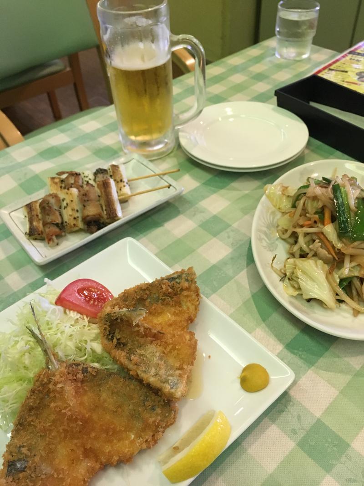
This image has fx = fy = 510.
Question: Please report the distance between the lens and the fried fish fillet at <154, 331>. In cm, please. Answer in a sentence.
Answer: The depth is 43 cm.

Question: The round white plate at <244, 135> is how far from the fried fish fillet at <154, 331> in cm? Tell me briefly.
Answer: Best guess: 32 cm.

Question: Which is the closer of the two, the green onion piece at <342, 211> or the lemon wedge at <196, 448>? Answer in a sentence.
Answer: The lemon wedge is closest.

Question: At what distance from the camera does the spot at <141, 56> appear in cm? Tell me briefly.
Answer: 57 cm, roughly.

Question: Report the depth value at the spot at <37, 24>. In cm, please. Answer in a sentence.
Answer: The depth is 84 cm.

Question: So which is further, the tomato slice at <84, 297> or the round white plate at <244, 135>? Tell me briefly.
Answer: Probably the round white plate.

Question: Estimate the distance that separates the lemon wedge at <196, 448> and the tomato slice at <84, 297>. In cm, please. Answer in a sentence.
Answer: I'd say 17 cm.

Question: What's the z-distance of the spot at <75, 191> from the camera in cm? Tell me briefly.
Answer: Roughly 55 cm from the viewpoint.

